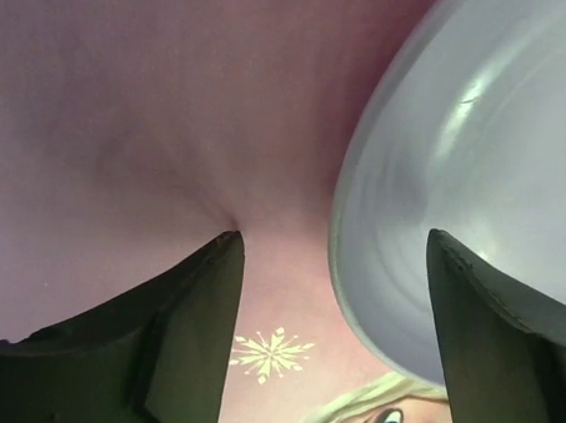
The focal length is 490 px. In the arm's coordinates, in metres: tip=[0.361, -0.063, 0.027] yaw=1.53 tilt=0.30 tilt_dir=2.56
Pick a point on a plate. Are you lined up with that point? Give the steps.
Plate: at (549, 116)
Spot straight below the gripper: (333, 242)
Error right in the picture ≈ 0.061 m
Error up in the picture ≈ 0.037 m
Picture right, in the arm's axes = (cos(yaw), sin(yaw)) = (cos(1.53), sin(1.53)) = (0.041, 0.999)
Picture up, in the arm's axes = (-sin(yaw), cos(yaw)) = (-0.999, 0.041)
Move = error right × picture right + error up × picture up = 0.061 × (0.041, 0.999) + 0.037 × (-0.999, 0.041) = (-0.034, 0.062) m
New position = tip + move = (0.361, -0.063) + (-0.034, 0.062) = (0.327, -0.001) m
Length of the move = √((-0.034)² + 0.062²) = 0.071 m
Lined up (within 0.02 m)? 0.071 ≥ 0.02, so no
